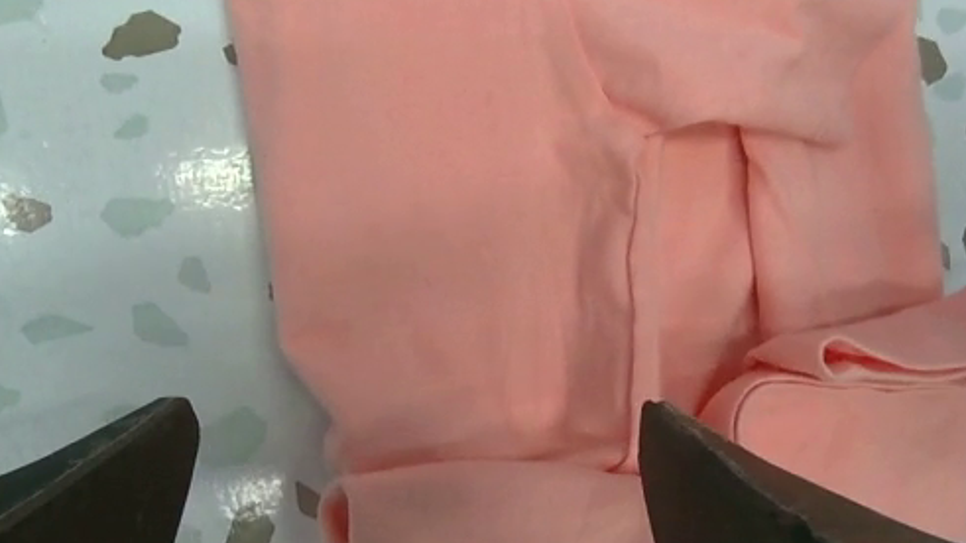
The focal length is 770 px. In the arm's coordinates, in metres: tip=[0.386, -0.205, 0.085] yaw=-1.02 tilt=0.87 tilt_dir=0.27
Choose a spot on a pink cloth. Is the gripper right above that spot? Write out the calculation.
Pink cloth: at (591, 146)
Where the gripper would land: (348, 375)
Offset right in the image ≈ 0.075 m
Offset up in the image ≈ 0.068 m
Image right, in the arm's axes = (cos(yaw), sin(yaw)) = (cos(-1.02), sin(-1.02)) = (0.523, -0.852)
Image up, in the arm's axes = (-sin(yaw), cos(yaw)) = (0.852, 0.523)
Move = offset right × image right + offset up × image up = 0.075 × (0.523, -0.852) + 0.068 × (0.852, 0.523) = (0.097, -0.028) m
New position = tip + move = (0.386, -0.205) + (0.097, -0.028) = (0.483, -0.233) m
Length of the move = √(0.097² + (-0.028)²) = 0.101 m
Lined up (within 0.02 m)? 0.101 ≥ 0.02, so no
